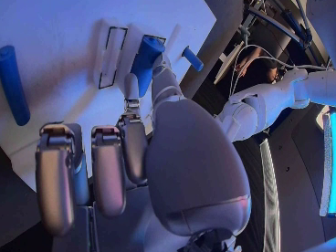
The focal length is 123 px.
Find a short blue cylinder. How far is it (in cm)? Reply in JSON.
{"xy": [146, 58], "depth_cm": 11.8}
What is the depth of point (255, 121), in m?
0.262
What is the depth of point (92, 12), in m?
0.075
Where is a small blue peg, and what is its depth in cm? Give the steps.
Position in the image: (192, 59)
Edges: (184, 49), (201, 67)
Apparent size = √((201 - 184)² + (67 - 49)²) = 25 px
Physical size ≈ 4.3 cm
Depth = focal length × physical size / apparent size = 123 × 4.3 / 25 = 21.2 cm
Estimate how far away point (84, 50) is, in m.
0.091
